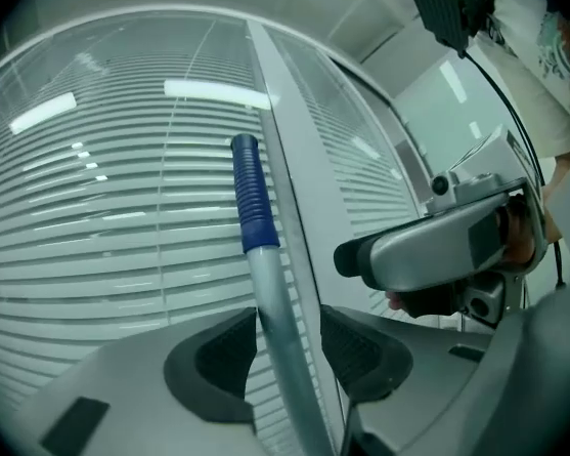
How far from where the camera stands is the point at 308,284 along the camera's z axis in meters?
0.193

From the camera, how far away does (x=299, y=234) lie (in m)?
0.210

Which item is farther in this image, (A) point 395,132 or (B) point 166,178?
(A) point 395,132

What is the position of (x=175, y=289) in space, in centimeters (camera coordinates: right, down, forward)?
(-11.1, 6.2, 13.2)

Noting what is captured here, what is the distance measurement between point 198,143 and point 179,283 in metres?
0.185

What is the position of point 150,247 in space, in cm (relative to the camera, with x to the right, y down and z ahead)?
(-14.1, 2.0, 13.2)

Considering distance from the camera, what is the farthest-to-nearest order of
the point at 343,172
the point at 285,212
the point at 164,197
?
the point at 343,172 → the point at 285,212 → the point at 164,197

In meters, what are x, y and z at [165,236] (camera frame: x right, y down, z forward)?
(-0.129, 0.008, 0.142)

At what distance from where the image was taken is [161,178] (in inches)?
6.12

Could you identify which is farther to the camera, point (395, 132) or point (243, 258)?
point (395, 132)

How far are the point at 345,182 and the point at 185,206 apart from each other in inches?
10.98

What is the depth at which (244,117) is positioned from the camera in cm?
23.9

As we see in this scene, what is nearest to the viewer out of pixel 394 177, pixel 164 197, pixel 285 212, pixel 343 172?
pixel 164 197

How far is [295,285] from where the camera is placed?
7.43 inches

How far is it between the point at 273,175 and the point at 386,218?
0.932 ft

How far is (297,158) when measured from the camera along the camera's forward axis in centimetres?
23.9

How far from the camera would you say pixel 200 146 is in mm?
189

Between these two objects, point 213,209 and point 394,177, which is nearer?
point 213,209

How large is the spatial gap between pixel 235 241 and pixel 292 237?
7.4 centimetres

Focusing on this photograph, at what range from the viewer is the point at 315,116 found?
0.332 m

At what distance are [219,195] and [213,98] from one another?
0.694 ft

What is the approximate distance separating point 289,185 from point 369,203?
0.200 meters

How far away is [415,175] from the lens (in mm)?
957
